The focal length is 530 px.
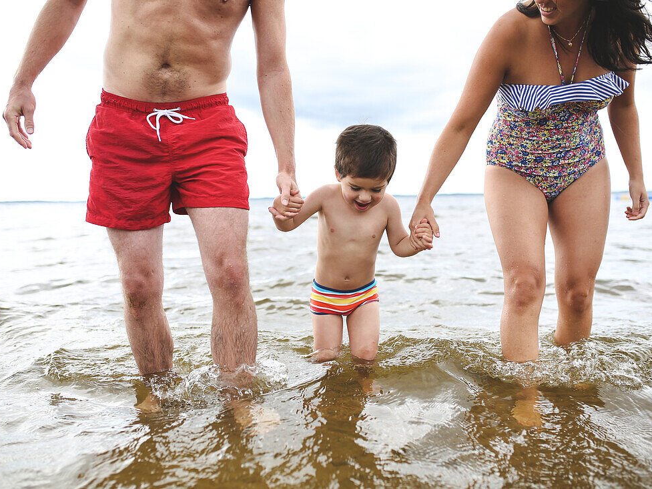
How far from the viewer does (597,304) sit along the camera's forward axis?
5.52m

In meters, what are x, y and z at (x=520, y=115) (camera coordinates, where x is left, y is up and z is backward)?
(-1.10, 0.73, -2.99)

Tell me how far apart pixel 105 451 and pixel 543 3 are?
9.32 ft

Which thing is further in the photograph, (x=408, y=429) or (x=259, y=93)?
(x=259, y=93)

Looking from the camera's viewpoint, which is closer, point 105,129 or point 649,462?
point 649,462

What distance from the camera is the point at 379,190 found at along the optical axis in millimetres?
3416

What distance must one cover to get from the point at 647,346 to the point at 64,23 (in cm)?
415

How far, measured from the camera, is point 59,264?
28.6 ft

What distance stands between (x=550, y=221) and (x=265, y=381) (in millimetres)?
1956

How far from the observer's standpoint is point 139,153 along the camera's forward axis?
2.60m

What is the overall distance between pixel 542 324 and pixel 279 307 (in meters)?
2.70

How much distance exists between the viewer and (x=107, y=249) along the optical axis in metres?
11.6

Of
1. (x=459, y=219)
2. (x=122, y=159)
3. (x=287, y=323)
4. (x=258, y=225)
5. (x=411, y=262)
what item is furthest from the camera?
(x=459, y=219)

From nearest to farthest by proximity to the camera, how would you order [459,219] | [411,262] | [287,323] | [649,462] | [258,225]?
[649,462] → [287,323] → [411,262] → [258,225] → [459,219]

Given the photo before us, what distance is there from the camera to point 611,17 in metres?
2.71

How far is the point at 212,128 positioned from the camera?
8.60ft

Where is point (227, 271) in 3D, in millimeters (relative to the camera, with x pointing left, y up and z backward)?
(465, -130, -2502)

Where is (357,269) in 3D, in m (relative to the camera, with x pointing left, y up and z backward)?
(-0.22, -0.17, -3.71)

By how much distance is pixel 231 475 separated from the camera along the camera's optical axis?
1.90 metres

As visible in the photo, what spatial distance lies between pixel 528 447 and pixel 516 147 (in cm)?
164

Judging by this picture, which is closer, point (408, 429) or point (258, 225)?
point (408, 429)

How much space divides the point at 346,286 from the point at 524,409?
1.56 metres

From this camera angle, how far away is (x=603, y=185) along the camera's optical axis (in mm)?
3034
